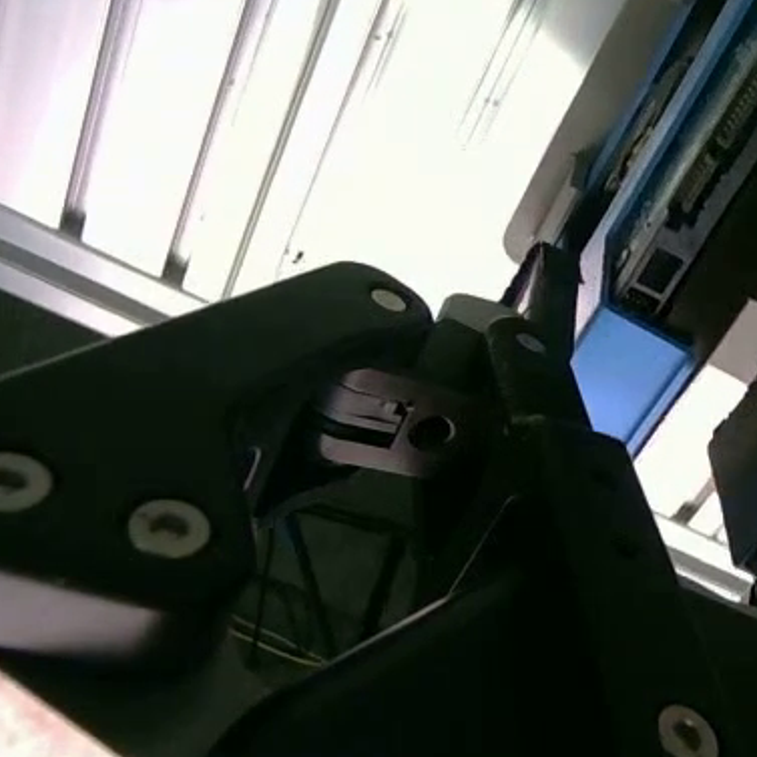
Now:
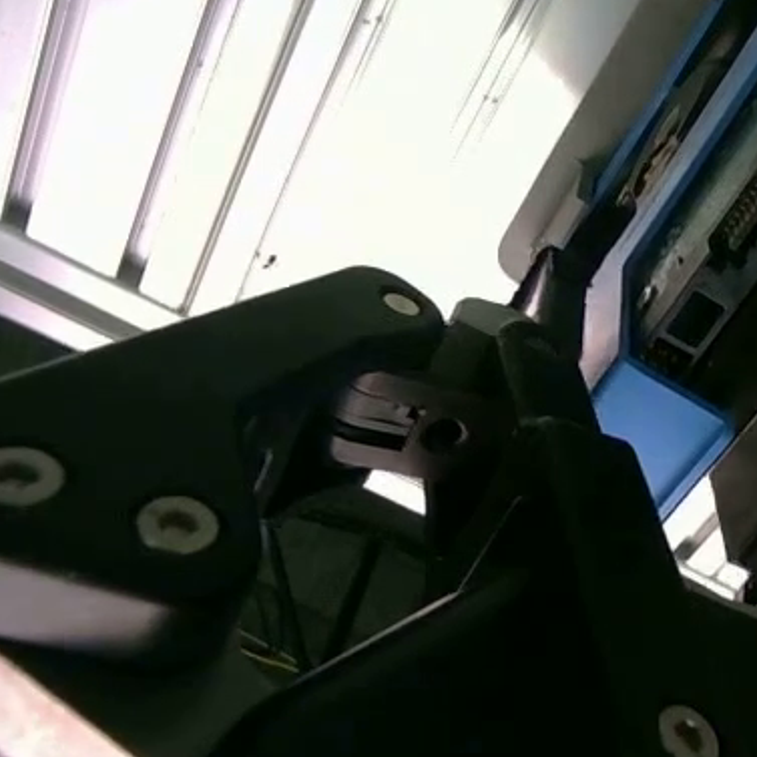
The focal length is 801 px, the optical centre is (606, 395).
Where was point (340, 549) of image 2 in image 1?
[364, 547]
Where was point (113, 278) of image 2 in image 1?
[159, 277]
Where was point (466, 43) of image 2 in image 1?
[468, 53]
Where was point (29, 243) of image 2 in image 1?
[84, 249]
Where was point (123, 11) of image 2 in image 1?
[164, 37]
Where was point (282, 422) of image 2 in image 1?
on the gripper
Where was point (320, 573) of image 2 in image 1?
[345, 571]
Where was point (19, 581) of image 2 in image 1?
on the gripper
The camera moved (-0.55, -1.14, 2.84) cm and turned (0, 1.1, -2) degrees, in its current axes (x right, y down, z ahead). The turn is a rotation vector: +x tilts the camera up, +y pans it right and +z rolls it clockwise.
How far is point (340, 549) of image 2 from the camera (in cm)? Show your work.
Same point in image 1: (364, 547)
Lens distortion: small
Without the rotation = (364, 547) rotated by (0, -1.1, 2) degrees = (342, 539)
Disparity in y = 539 - 549 = -10 px
Pixels from centre = 539 - 395 = 144 px
Depth = (focal length × move down - pixels from centre × move ahead) / disparity = (801 × (-1.14) - 144 × 2.84) / (-10) = (-913.14 - 408.96) / (-10) = -1322.1 / (-10) = 132.2 cm
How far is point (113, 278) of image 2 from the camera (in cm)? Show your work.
Same point in image 1: (159, 277)
Lens distortion: small
Without the rotation = (159, 277) rotated by (0, -1.1, 2) degrees = (143, 260)
Disparity in x = 143 - 113 = 30 px
Pixels from centre = 143 - 606 = -463 px
Depth = (focal length × move right - pixels from centre × move ahead) / disparity = (801 × (-0.55) - (-463) × 2.84) / 30 = (-440.55 - (-1314.92)) / 30 = 874.37 / 30 = 29.1 cm
